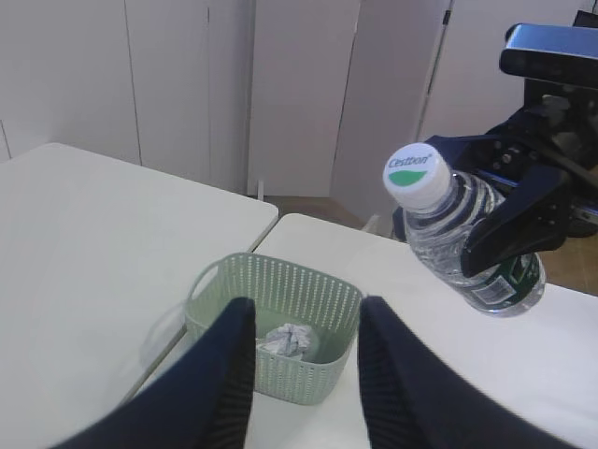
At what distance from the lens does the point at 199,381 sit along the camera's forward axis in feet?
0.259

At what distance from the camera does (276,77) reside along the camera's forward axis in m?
1.790

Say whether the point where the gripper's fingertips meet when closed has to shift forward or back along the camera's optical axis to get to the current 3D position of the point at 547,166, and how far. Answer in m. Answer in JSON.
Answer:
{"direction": "forward", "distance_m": 0.166}

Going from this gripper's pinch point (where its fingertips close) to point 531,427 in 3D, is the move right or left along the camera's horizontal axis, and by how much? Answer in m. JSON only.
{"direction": "right", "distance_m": 0.031}

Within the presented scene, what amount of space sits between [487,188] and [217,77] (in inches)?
59.00

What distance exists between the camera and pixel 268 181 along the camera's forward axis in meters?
2.061

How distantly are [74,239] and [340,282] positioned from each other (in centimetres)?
46.0

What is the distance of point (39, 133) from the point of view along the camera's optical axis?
103.8cm

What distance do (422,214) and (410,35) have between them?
148.4cm

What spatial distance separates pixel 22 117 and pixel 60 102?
0.100m

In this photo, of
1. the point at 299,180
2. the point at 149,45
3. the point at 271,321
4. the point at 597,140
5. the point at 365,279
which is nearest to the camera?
the point at 597,140

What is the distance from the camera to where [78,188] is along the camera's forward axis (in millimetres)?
904

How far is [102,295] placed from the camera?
670 millimetres

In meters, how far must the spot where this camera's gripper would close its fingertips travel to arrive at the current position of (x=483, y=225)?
0.186

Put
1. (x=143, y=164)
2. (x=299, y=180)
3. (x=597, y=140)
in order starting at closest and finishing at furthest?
(x=597, y=140) → (x=143, y=164) → (x=299, y=180)

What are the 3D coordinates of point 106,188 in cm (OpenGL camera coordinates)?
(-38.1, 4.0, -91.4)

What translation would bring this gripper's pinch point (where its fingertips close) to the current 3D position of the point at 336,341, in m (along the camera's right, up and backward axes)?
(0.048, -0.148, -0.502)

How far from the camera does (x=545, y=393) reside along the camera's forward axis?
59.3 centimetres

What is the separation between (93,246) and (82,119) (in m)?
0.511

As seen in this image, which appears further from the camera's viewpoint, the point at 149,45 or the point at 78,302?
the point at 149,45

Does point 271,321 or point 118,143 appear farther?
point 118,143

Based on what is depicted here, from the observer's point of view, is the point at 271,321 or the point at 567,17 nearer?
the point at 271,321

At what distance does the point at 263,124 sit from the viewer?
6.262 ft

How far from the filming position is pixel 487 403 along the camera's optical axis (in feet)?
0.239

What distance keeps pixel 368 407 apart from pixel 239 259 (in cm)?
54.8

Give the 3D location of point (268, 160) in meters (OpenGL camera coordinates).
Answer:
(-0.134, 0.211, -2.001)

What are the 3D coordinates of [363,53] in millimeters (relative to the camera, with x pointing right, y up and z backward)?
(237, 568, -1691)
